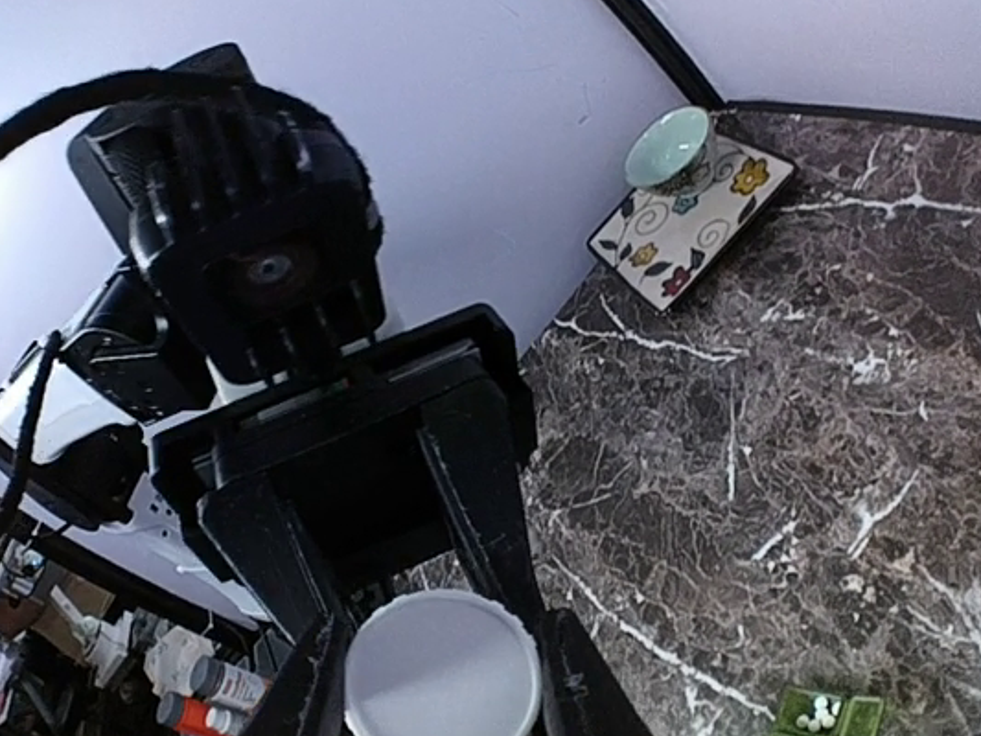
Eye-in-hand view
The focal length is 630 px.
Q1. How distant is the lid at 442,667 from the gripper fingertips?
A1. Something like 15mm.

